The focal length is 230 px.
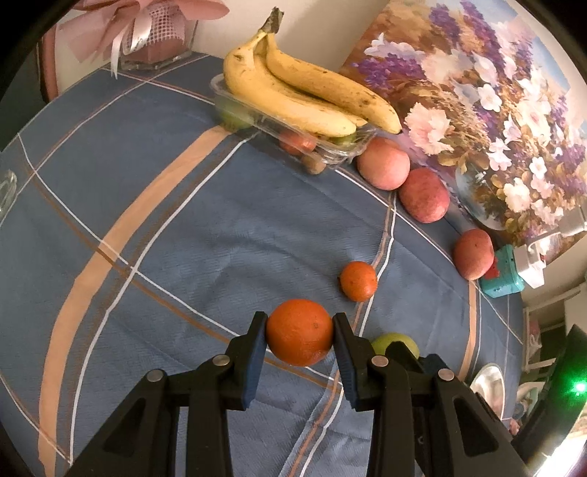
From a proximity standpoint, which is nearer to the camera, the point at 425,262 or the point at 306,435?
the point at 306,435

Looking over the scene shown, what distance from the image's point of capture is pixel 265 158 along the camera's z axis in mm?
232

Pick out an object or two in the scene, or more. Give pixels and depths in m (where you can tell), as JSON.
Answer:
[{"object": "bright green light", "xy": [579, 388]}, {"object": "orange", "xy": [300, 332], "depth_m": 0.102}]

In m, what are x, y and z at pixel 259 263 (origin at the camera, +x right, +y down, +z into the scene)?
(-0.032, 0.005, 0.188)

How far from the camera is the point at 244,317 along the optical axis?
168 mm

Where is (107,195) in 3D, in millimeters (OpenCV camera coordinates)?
(-183, -60, 153)

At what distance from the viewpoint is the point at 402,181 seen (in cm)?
26.3

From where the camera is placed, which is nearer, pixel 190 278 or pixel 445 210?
pixel 190 278

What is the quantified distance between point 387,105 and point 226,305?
0.261m

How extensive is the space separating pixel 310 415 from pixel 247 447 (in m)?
0.060

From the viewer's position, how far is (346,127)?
21.0cm

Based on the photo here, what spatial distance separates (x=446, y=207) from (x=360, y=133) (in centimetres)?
15.9

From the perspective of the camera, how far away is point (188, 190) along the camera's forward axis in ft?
0.615

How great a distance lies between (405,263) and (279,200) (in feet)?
0.541

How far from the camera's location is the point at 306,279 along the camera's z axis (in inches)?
7.83

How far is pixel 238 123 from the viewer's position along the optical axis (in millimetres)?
216

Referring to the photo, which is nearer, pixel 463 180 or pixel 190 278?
pixel 190 278

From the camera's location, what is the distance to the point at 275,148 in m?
0.241
